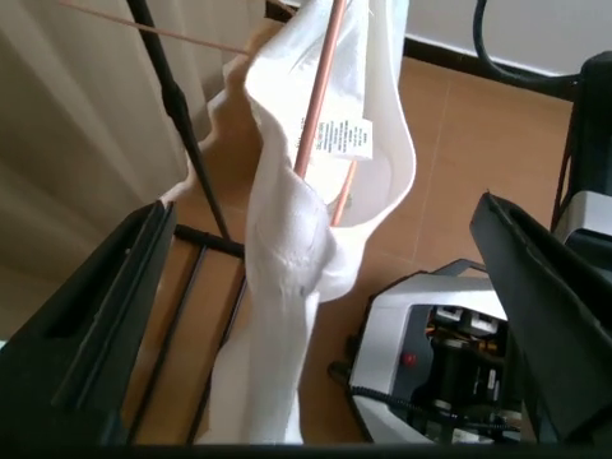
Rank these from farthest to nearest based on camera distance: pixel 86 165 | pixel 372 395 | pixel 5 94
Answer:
pixel 372 395, pixel 86 165, pixel 5 94

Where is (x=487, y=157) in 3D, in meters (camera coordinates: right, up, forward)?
(0.665, 0.265, 1.524)

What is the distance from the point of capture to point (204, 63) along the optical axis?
108.0 cm

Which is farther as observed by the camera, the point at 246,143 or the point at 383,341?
the point at 246,143

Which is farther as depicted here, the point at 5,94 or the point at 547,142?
the point at 547,142

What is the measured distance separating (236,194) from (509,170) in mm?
988

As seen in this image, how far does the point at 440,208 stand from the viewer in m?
1.455

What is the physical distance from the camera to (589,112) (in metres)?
0.531

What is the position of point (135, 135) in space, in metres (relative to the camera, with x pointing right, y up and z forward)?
(-0.376, 0.207, 0.894)

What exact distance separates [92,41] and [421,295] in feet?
2.961

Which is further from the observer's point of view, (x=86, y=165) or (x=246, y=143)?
(x=246, y=143)

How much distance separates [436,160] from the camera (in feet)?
4.966

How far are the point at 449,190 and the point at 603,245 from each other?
1.019m

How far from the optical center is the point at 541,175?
1.506m

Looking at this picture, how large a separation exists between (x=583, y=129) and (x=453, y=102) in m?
1.137

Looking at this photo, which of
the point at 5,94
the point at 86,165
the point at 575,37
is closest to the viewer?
the point at 5,94

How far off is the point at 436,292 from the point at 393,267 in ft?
1.010

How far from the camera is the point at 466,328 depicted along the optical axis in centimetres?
112.3

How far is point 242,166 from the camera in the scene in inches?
57.88

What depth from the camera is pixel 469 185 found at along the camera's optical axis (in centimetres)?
148.6

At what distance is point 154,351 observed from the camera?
1.240 metres

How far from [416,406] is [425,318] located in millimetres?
220

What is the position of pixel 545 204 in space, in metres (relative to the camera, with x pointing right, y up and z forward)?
(0.842, 0.088, 1.468)
